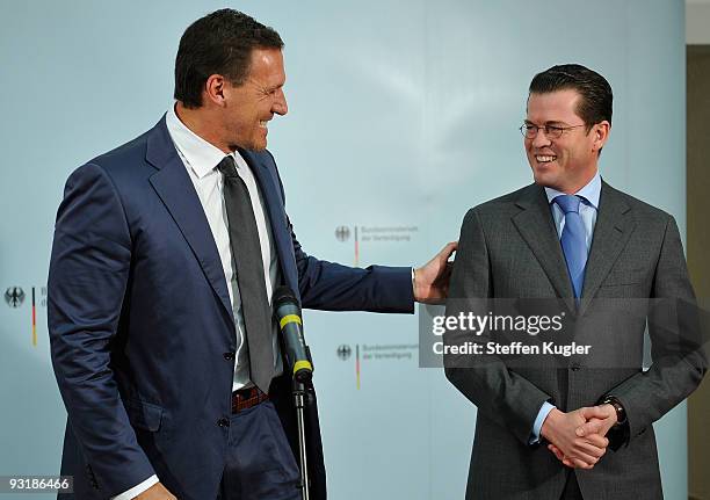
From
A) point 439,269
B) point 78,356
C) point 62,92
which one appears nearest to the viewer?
point 78,356

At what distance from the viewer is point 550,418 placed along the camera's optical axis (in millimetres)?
2373

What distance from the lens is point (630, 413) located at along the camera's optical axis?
7.81ft

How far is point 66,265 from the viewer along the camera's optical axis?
2176 millimetres

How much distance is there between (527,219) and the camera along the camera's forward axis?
99.5 inches

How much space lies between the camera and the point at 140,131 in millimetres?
3900

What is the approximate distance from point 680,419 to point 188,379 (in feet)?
8.99

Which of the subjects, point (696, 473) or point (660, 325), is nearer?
point (660, 325)

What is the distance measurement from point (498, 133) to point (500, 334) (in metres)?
1.84

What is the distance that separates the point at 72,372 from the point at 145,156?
1.74 feet

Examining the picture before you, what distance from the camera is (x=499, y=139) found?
4.20m

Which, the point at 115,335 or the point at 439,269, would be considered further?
the point at 439,269

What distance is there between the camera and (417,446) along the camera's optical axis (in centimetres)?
418

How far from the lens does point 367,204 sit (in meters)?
4.10

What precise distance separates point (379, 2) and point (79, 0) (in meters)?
1.19

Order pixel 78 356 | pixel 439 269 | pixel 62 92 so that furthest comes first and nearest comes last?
pixel 62 92 > pixel 439 269 > pixel 78 356

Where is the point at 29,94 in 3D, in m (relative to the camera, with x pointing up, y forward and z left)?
(0.60, 3.83, 1.25)

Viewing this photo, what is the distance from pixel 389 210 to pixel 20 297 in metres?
1.50

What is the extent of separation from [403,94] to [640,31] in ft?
3.49

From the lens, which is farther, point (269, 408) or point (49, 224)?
point (49, 224)

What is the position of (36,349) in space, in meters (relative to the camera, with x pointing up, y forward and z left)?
(-0.39, 3.86, 1.23)

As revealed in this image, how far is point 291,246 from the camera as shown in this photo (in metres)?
2.58

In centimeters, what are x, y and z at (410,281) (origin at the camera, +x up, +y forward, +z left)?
(-9, 294, -16)
